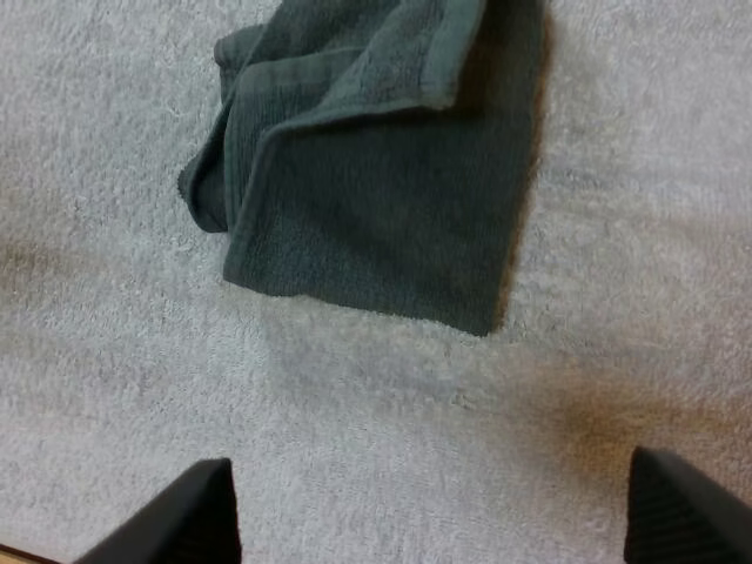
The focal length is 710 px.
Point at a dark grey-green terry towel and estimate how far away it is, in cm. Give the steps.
Position in the image: (364, 159)
Opposite edges: (221, 111), (527, 170)
Size in the image = sqrt((527 - 221)**2 + (170 - 111)**2) = 312 px
Physical size ~ 14.5 cm
Distance = focal length * physical size / size in the image = 710 * 14.5 / 312 = 33.0 cm
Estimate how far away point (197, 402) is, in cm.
34.2
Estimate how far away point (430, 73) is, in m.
0.277
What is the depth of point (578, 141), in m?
0.296
